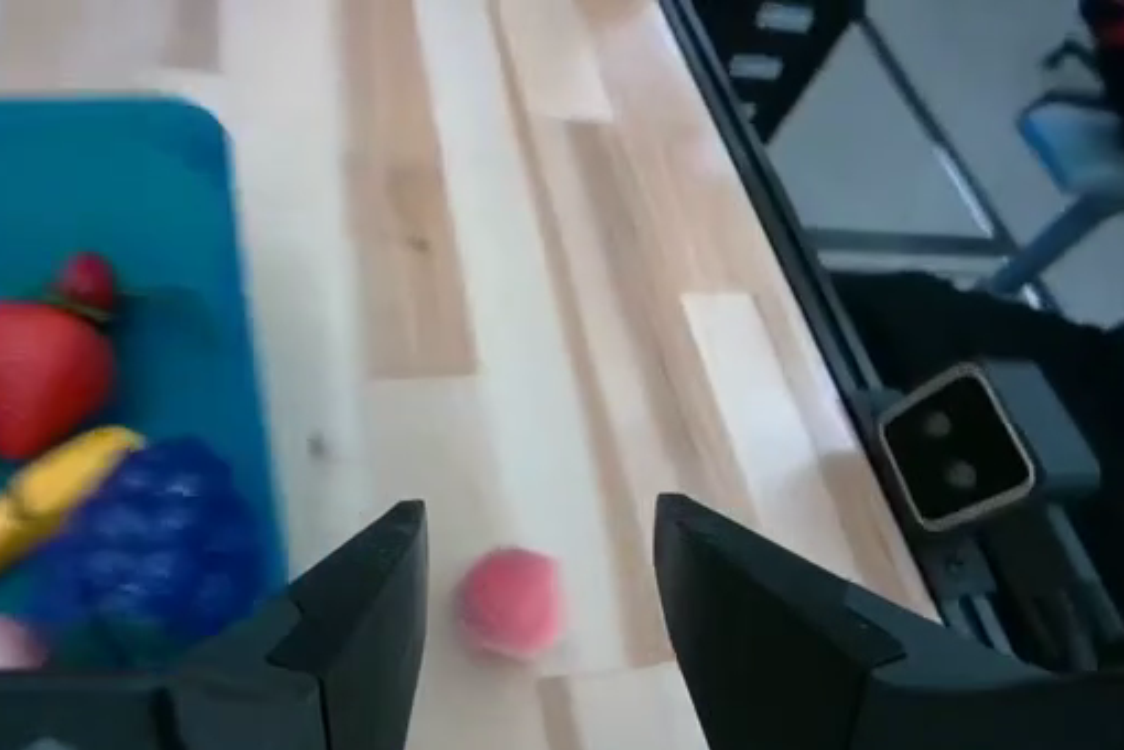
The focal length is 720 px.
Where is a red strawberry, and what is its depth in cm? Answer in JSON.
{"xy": [36, 365], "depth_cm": 18.1}
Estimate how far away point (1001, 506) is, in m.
0.215
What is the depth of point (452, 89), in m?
0.328
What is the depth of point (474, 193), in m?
0.295
